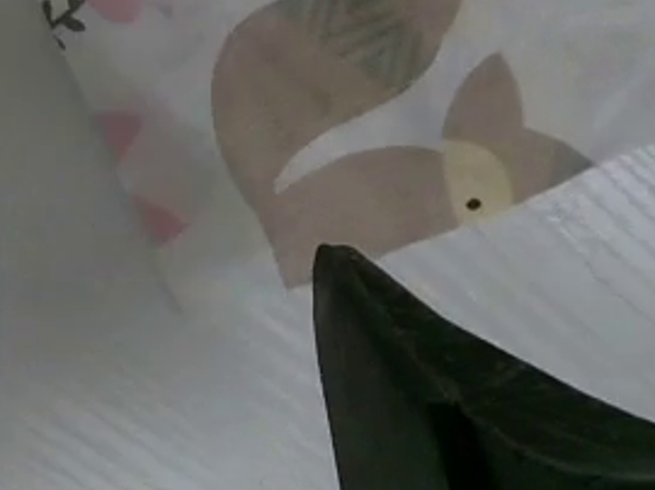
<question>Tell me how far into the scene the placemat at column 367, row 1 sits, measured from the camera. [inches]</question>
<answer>6.7 in</answer>
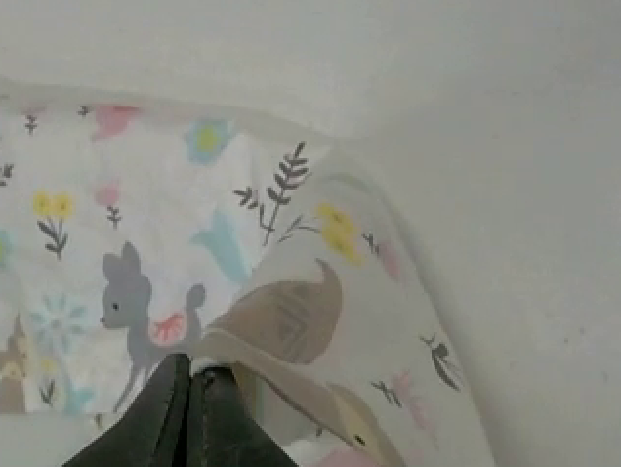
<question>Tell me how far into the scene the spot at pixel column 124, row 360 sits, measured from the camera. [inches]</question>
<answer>16.4 in</answer>
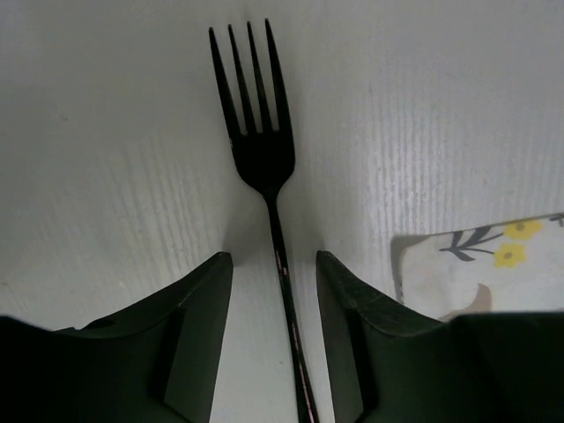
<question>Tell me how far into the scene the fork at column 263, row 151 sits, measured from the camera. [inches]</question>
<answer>5.1 in</answer>
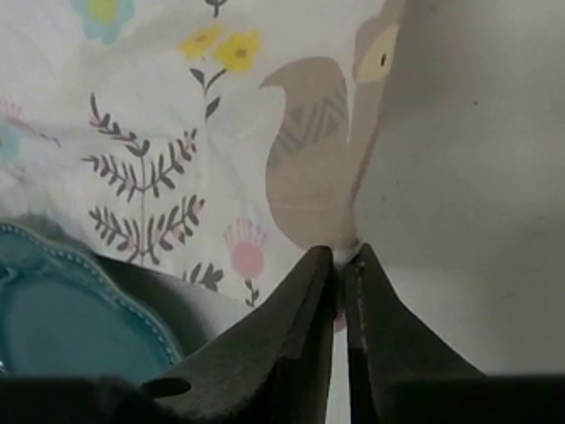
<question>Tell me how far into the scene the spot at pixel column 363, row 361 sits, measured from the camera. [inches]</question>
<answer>3.4 in</answer>
